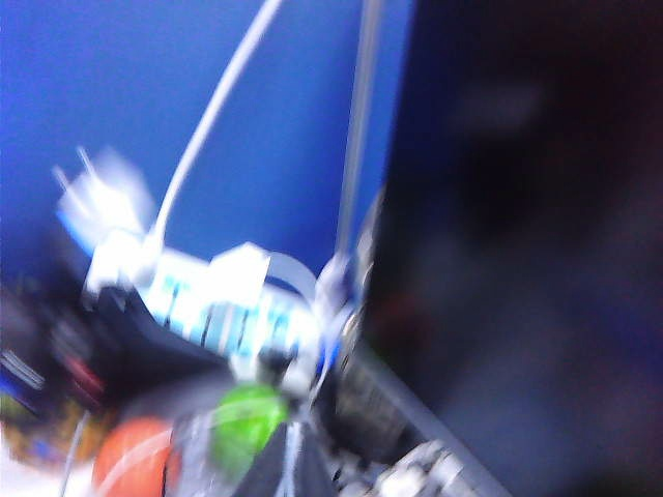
The estimated depth of point (265, 450) from the camera is 3.4 inches.
In this image, the depth of point (496, 163) is roughly 9.4 inches.
Between point (313, 418) and point (57, 133), the lens is nearest to point (57, 133).
Point (555, 292) and point (242, 176) differ in depth, and the closer of them is point (555, 292).
Point (264, 174) appears at a camera distance of 21.5 inches.
The Euclidean distance from point (496, 163) to point (555, 292) measures 2.8 inches.
